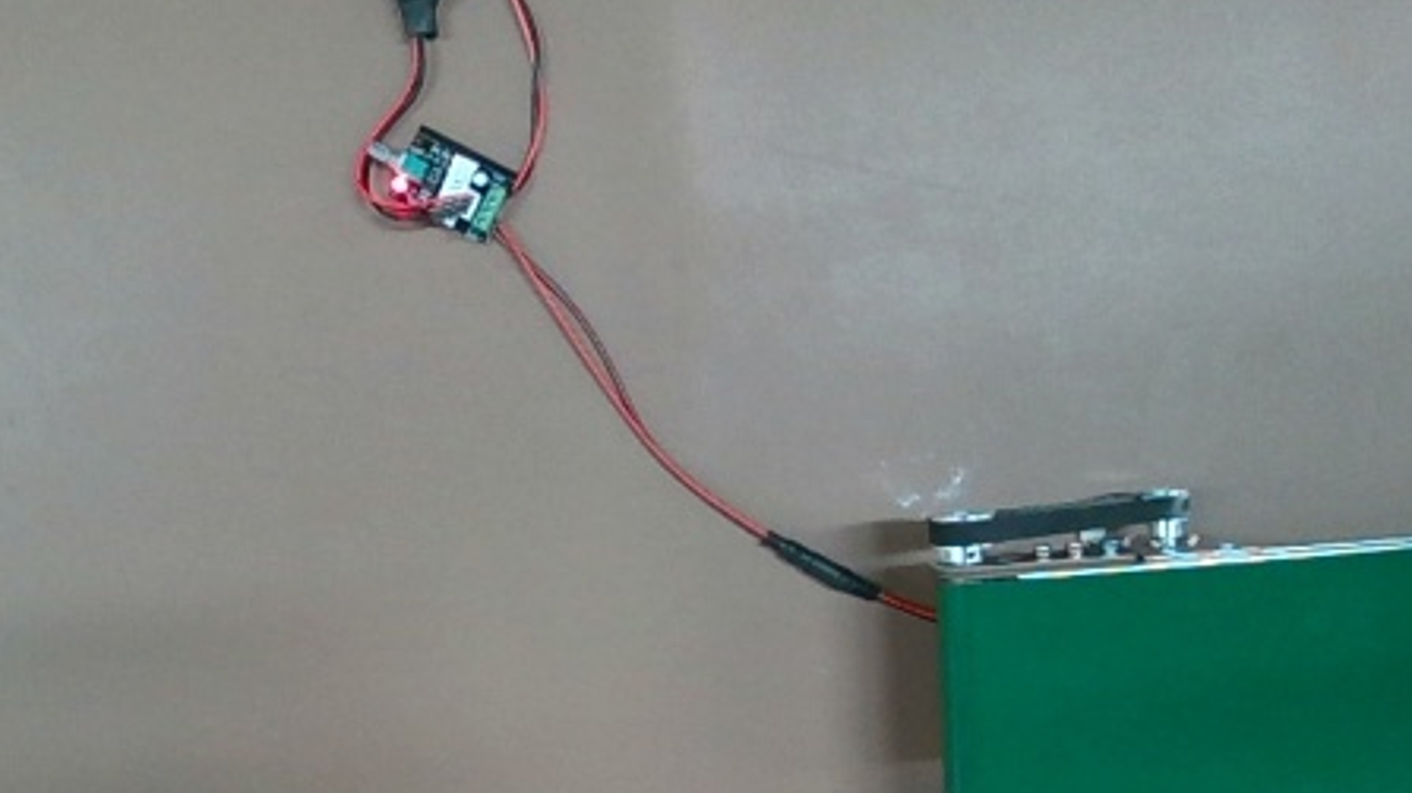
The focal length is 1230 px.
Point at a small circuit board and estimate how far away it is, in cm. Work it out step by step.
Location: (472, 184)
Edges: (403, 161), (499, 209)
Size in pixels = sqrt((499 - 403)^2 + (209 - 161)^2) = 107 px
Physical size ≈ 4.8 cm
Distance = focal length * physical size / size in pixels = 1230 * 4.8 / 107 = 55.2 cm
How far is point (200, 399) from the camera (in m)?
0.571
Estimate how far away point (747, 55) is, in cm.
54.5
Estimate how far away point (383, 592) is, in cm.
58.3
